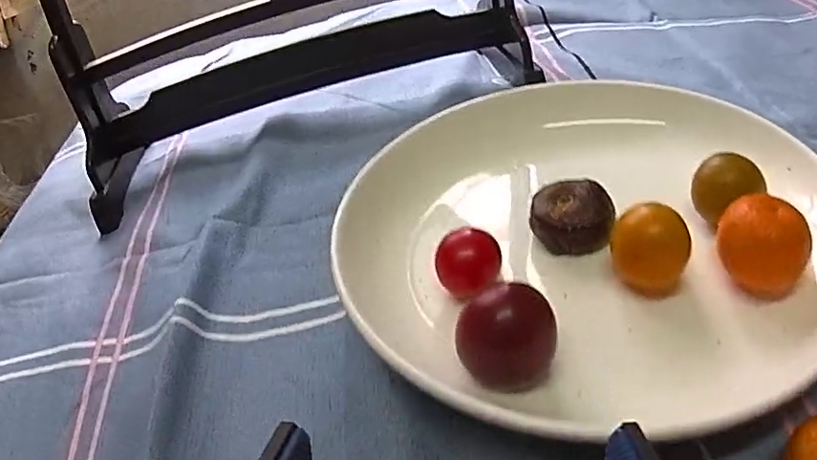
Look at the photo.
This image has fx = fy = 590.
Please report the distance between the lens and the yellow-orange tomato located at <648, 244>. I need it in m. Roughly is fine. Maybe 0.24 metres.
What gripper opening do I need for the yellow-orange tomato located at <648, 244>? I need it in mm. Close to 35 millimetres.
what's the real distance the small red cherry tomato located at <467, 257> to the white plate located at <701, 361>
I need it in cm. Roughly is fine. Best guess: 11 centimetres.
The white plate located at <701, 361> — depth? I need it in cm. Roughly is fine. Close to 22 centimetres.
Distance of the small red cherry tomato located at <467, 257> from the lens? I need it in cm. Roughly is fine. Roughly 25 centimetres from the viewpoint.
